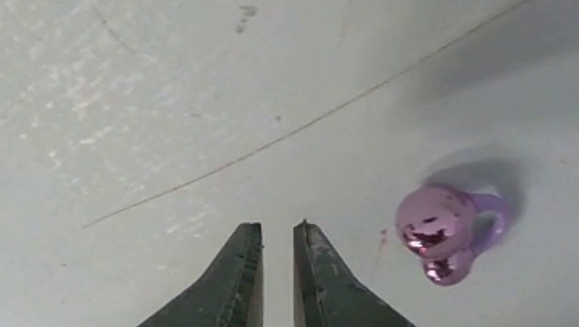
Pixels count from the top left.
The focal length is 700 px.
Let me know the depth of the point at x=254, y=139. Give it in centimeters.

17.4 cm

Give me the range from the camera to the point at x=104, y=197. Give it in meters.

0.200 m

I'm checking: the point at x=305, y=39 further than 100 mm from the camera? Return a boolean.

True

